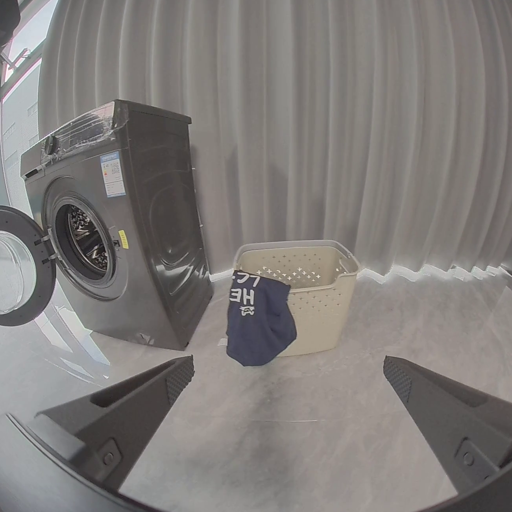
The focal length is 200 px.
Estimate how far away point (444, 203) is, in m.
0.953
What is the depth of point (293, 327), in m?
0.581
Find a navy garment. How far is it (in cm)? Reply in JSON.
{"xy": [260, 320], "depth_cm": 51.9}
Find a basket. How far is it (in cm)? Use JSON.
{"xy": [318, 269], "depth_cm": 81.9}
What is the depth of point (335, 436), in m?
0.446
